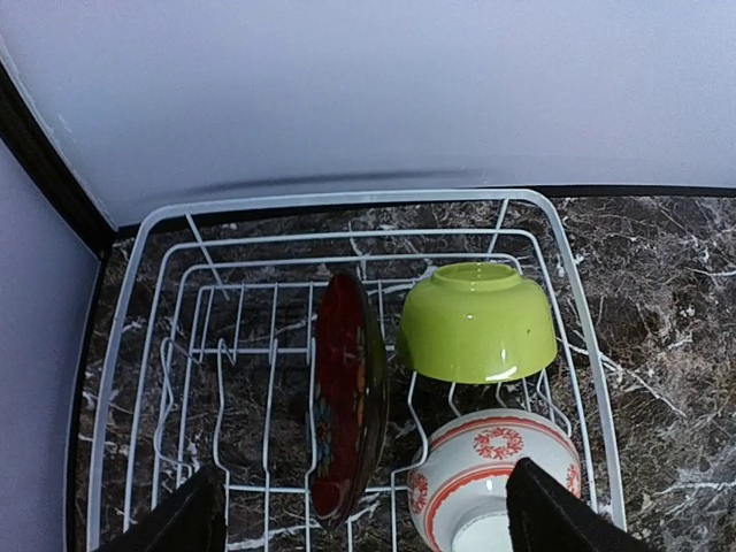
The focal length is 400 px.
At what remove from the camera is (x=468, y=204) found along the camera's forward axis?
415 millimetres

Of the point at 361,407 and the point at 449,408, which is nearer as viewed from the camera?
the point at 361,407

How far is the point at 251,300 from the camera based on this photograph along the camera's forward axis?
0.36m

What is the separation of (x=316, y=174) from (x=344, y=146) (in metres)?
0.05

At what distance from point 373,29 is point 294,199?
0.16m

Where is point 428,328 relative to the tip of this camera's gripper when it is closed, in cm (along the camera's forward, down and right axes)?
(13.5, -2.4, 3.9)

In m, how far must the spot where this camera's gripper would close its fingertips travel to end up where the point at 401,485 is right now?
0.21

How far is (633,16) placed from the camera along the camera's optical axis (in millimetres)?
250

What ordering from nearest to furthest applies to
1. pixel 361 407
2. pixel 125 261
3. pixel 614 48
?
pixel 361 407 → pixel 614 48 → pixel 125 261

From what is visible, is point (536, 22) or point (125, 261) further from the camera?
point (125, 261)

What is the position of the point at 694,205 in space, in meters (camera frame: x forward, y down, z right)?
(0.417, -0.103, 0.483)

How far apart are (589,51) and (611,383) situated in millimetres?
314

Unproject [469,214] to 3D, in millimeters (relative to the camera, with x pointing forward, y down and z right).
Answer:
(407, -67, 119)

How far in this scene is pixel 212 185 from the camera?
0.40 m

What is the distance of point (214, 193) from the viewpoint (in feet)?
1.36

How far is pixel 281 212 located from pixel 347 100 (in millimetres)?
142

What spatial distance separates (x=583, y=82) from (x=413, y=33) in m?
0.19

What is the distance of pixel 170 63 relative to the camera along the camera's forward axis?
276 mm

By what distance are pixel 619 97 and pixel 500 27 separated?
0.17m

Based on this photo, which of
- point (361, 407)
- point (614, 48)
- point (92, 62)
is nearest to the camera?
point (361, 407)

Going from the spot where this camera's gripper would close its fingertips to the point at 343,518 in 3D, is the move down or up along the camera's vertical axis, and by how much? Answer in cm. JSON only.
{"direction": "down", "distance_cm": 6.1}

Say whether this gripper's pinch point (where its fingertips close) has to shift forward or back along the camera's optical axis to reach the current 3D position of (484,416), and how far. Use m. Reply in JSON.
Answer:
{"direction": "forward", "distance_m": 0.118}

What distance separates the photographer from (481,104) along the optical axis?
1.133 ft

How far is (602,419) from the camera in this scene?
18.8 cm

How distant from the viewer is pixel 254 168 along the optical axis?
0.39 meters

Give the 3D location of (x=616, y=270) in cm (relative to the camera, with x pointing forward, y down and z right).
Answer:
(36.6, -0.7, 28.1)

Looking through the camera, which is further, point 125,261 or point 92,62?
point 125,261
